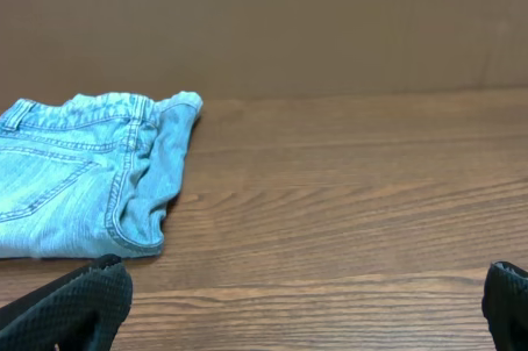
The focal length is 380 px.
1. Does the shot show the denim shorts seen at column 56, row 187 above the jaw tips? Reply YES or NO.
YES.
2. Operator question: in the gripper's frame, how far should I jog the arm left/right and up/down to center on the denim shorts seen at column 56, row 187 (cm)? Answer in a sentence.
The sideways and vertical offset from the gripper's axis to the denim shorts seen at column 56, row 187 is 23.5 cm to the left and 12.0 cm down.
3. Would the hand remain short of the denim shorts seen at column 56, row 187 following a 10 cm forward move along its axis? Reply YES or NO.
YES
